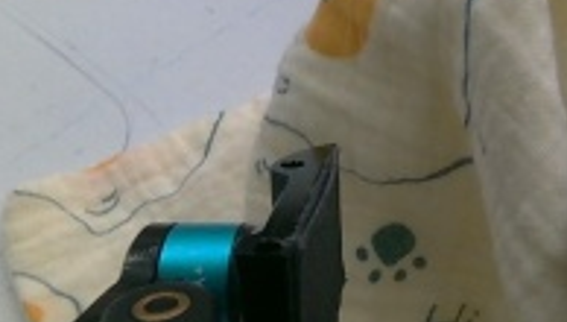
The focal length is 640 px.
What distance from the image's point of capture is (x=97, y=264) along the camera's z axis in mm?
201

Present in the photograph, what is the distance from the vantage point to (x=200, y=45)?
0.26 metres

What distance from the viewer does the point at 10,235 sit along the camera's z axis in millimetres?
205

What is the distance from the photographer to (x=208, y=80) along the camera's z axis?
0.828 feet

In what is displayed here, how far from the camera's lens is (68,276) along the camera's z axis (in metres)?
0.20

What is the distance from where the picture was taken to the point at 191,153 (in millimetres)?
230

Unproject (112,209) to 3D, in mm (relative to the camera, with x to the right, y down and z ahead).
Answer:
(-52, 15, 213)

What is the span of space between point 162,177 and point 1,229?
0.05 meters

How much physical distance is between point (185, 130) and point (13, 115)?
5.6 centimetres

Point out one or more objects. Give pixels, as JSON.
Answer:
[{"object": "cloth", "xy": [472, 180]}]

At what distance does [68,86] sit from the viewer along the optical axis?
244 mm

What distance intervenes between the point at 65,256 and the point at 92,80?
72 mm

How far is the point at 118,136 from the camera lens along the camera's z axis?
0.760 feet

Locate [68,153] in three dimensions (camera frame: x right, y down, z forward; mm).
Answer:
(-69, -2, 225)
